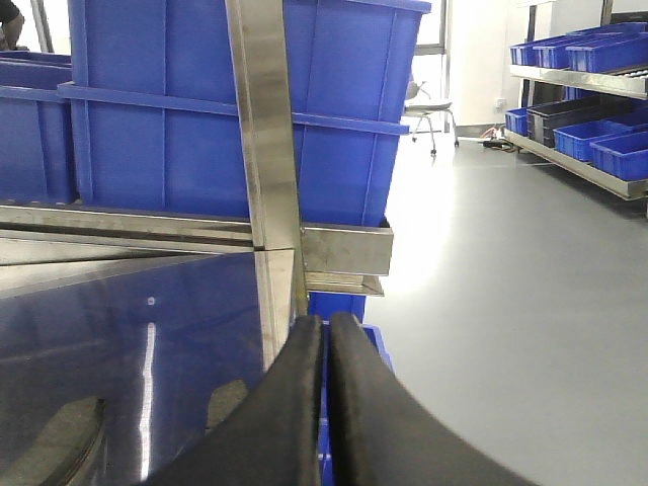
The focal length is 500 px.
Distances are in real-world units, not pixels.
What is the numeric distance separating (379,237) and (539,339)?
1418 millimetres

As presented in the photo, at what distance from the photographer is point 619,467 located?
1304 mm

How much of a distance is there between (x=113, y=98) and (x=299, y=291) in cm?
35.5

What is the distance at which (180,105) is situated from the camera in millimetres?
667

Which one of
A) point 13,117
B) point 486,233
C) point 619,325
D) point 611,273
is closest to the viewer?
point 13,117

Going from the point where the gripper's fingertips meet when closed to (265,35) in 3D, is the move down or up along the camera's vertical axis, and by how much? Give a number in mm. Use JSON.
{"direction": "up", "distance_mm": 251}

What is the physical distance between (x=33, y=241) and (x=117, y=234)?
0.099 meters

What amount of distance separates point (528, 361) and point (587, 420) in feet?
0.997

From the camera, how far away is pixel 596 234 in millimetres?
2699

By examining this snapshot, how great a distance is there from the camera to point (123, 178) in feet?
2.343

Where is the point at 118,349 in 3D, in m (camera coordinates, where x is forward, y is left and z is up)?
(0.447, 0.182, -0.110)

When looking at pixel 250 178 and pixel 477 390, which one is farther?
pixel 477 390

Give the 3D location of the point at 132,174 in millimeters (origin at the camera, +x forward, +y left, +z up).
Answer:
(712, 272, 74)

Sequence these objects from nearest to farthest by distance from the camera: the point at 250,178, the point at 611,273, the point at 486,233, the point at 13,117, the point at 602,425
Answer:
the point at 250,178
the point at 13,117
the point at 602,425
the point at 611,273
the point at 486,233

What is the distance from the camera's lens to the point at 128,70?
2.178ft

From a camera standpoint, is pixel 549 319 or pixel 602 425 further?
pixel 549 319

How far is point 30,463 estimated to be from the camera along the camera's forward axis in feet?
1.016

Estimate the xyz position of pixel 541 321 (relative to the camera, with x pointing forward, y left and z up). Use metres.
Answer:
(1.990, -0.866, -0.377)

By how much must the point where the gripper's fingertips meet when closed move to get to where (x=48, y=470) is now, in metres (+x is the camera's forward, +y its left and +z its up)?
(0.183, 0.167, -0.118)

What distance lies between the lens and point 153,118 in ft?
2.243

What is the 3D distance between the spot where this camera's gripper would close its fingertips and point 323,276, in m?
0.657

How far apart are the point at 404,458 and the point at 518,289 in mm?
2336

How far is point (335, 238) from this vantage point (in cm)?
72.6

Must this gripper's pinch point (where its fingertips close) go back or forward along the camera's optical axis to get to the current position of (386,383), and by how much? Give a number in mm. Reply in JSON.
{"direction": "back", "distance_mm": 35}

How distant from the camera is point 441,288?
2206mm

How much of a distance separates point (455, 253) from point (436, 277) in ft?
1.026
